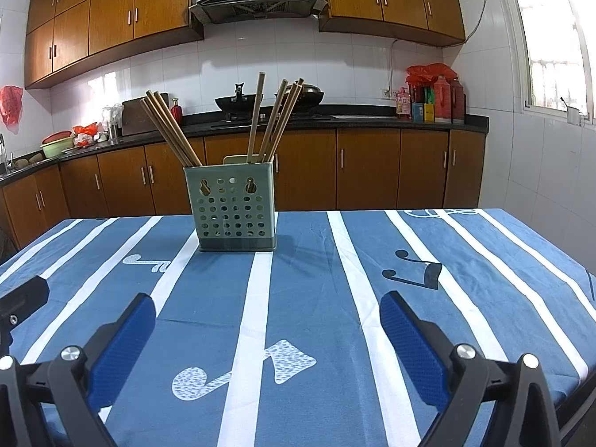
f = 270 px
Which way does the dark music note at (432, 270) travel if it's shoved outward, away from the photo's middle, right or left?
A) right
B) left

A)

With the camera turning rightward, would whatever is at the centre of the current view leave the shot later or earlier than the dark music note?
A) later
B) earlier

B)

